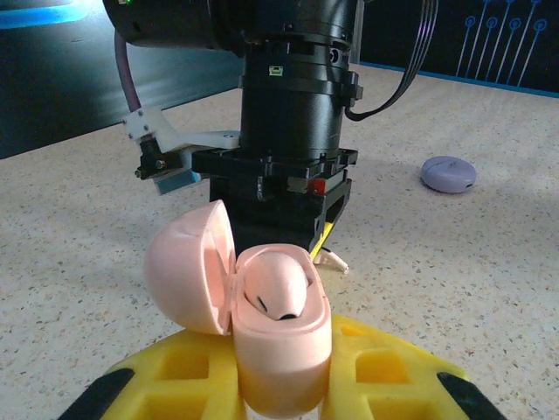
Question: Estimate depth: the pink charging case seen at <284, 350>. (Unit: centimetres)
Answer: 6.0

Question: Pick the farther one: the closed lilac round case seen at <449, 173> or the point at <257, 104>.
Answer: closed lilac round case seen at <449, 173>

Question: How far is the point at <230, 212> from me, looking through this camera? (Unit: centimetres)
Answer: 18.5

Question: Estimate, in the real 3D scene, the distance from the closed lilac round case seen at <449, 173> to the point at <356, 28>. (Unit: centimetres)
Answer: 58.4

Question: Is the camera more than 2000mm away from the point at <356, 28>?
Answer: no

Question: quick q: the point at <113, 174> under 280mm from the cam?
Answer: no

